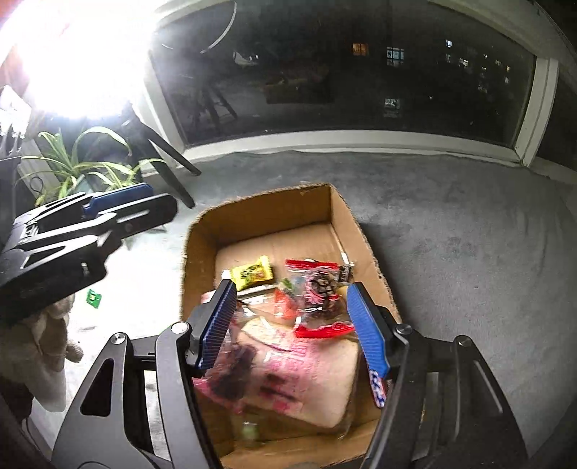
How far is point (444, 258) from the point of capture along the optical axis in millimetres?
228

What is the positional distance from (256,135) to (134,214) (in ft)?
1.198

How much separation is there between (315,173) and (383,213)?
131 millimetres

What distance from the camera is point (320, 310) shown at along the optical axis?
0.174 m

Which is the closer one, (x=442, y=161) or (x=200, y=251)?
(x=200, y=251)

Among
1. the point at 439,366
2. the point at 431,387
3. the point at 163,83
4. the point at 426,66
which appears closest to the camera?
the point at 439,366

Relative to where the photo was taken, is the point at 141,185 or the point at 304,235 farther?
the point at 304,235

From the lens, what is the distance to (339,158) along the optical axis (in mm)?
376

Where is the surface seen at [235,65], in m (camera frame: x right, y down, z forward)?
(-0.095, -0.287, 0.309)

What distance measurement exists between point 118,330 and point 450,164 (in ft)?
2.055

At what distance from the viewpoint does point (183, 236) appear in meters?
0.310

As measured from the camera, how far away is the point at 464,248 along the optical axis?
0.753 feet

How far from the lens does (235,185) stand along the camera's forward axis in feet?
1.200

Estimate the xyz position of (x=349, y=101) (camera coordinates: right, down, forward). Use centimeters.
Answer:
(11.2, -23.4, 35.6)

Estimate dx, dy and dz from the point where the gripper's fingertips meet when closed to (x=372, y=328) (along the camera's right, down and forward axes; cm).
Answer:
(3.2, 0.3, -5.2)

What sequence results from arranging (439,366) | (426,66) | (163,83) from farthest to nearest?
1. (163,83)
2. (426,66)
3. (439,366)

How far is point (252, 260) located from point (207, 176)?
0.224 m

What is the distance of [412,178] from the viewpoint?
32.2cm

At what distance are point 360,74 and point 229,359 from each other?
0.436 metres

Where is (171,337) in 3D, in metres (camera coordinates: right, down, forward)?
(-0.042, 0.039, 0.064)

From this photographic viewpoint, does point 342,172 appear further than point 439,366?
Yes

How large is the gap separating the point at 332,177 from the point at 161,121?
0.359 metres

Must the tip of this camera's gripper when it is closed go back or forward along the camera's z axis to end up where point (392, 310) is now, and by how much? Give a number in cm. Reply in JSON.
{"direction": "forward", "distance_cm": 2.3}

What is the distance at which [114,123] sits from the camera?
23.8 centimetres

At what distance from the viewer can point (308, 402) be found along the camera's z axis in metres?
0.132

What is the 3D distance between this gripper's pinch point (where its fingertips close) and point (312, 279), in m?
0.066

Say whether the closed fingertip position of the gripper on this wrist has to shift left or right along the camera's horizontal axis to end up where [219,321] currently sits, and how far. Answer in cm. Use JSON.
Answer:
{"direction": "left", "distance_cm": 3.1}
